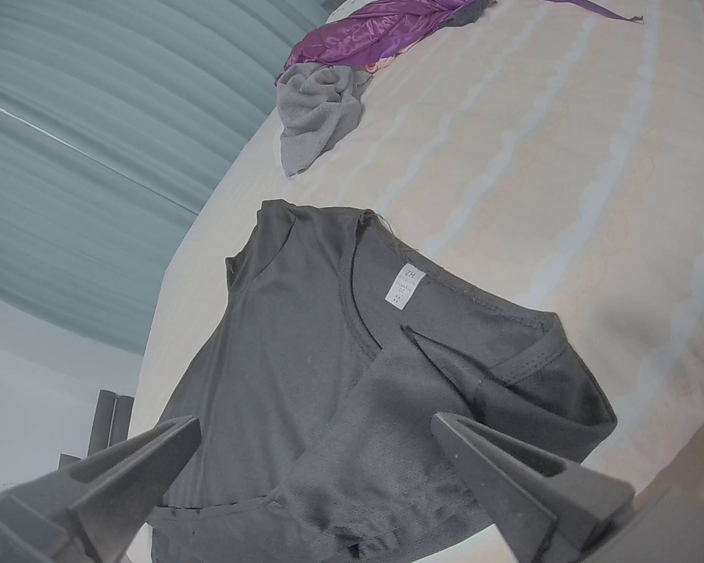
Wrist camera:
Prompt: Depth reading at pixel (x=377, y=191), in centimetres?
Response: 25.2 centimetres

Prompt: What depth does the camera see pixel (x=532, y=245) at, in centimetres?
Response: 14.0 centimetres

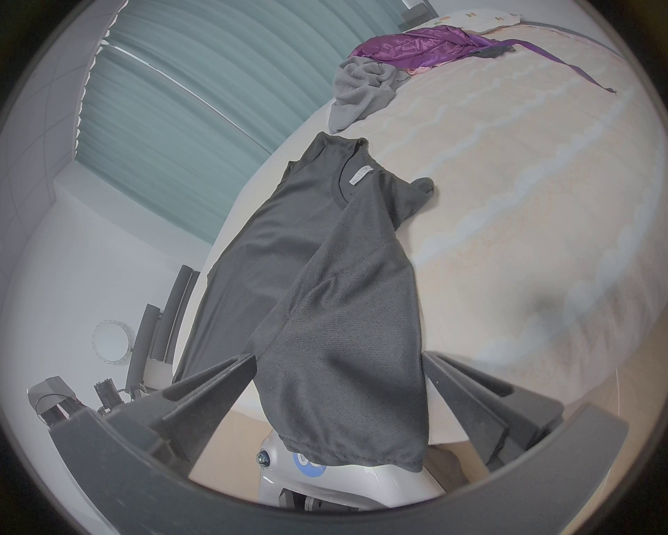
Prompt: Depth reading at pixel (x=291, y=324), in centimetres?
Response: 14.6 centimetres

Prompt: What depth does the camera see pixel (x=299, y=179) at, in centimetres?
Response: 32.4 centimetres

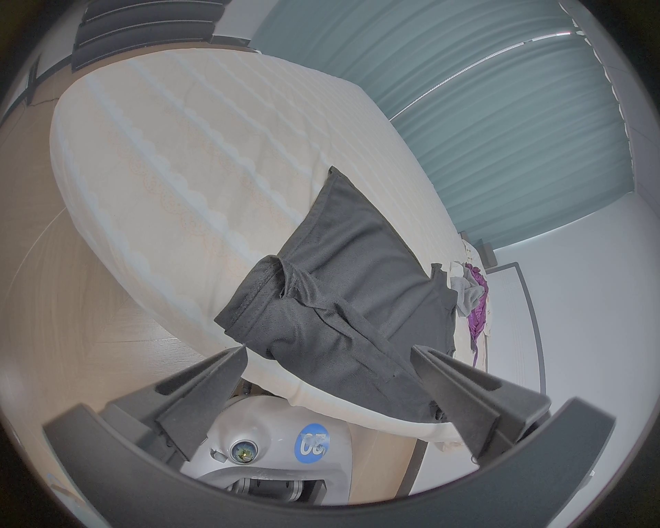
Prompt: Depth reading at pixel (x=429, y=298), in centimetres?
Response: 41.5 centimetres

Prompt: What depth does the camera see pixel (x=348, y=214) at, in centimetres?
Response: 28.3 centimetres

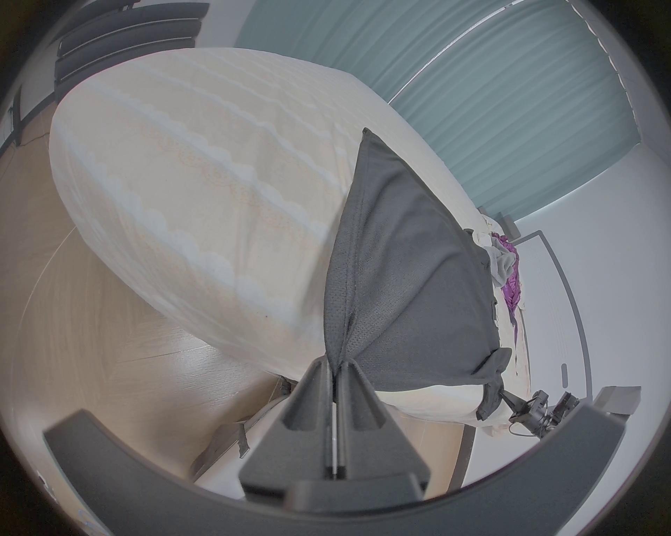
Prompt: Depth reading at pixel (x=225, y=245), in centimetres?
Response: 11.2 centimetres

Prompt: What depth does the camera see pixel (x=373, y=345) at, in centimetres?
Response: 15.7 centimetres

